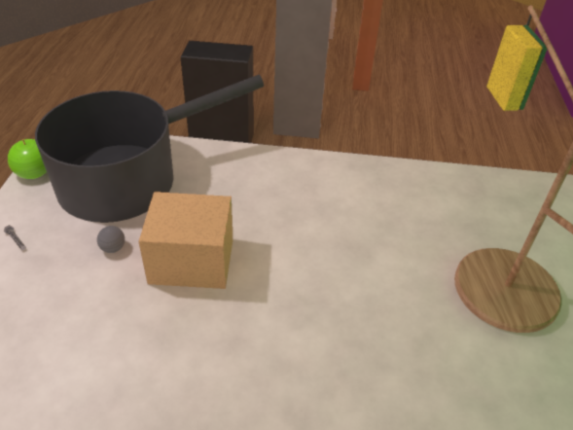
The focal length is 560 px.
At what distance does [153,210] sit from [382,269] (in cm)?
33.7

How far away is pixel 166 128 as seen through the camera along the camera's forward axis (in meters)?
0.85

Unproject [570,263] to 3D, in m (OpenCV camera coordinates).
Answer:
(0.418, 0.070, 0.838)

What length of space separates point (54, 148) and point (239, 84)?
1.052ft

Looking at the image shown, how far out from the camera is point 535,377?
2.304 feet

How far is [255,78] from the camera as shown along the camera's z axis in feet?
2.97

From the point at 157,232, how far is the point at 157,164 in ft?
0.51

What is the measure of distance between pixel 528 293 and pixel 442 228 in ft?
0.53

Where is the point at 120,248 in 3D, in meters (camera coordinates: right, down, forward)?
(-0.242, 0.048, 0.805)

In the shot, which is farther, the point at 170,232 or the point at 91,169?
the point at 91,169

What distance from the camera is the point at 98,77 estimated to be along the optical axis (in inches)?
107.12

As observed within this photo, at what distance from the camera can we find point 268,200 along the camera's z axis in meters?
0.91

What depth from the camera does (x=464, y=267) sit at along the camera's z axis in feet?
2.64

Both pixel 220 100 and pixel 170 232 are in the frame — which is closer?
pixel 170 232

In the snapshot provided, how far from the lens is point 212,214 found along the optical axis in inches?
29.69

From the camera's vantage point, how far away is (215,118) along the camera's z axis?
2.23m
